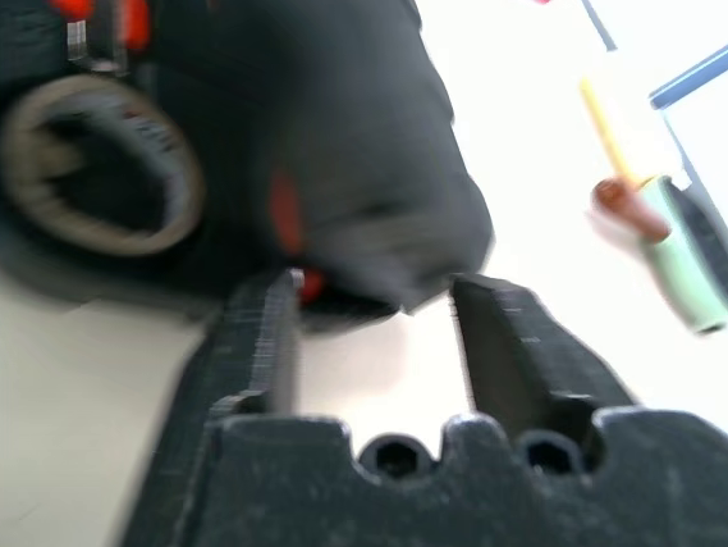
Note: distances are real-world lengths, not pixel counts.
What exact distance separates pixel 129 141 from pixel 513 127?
14.39 inches

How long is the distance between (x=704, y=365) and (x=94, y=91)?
53.3 centimetres

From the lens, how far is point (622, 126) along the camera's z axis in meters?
0.574

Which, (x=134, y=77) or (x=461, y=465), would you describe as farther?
(x=134, y=77)

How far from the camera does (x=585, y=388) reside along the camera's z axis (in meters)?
0.068

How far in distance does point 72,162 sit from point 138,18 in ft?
0.152

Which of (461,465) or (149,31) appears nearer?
(461,465)

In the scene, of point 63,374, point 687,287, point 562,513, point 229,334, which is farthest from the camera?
point 687,287

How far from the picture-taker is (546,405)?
6.8 centimetres

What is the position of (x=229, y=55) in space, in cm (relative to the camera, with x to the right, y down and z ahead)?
(-3.9, -6.3, 14.5)

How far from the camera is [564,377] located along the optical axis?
70 millimetres

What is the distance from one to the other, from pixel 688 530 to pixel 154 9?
6.50 inches

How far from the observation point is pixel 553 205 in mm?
415

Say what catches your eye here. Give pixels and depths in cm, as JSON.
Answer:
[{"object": "tape roll", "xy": [96, 160], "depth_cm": 13.5}]

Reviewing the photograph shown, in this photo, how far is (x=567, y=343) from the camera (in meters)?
0.076

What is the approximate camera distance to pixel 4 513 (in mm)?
111

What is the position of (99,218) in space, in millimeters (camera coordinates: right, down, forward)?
(-71, -15, 134)

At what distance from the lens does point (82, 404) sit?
0.429 ft
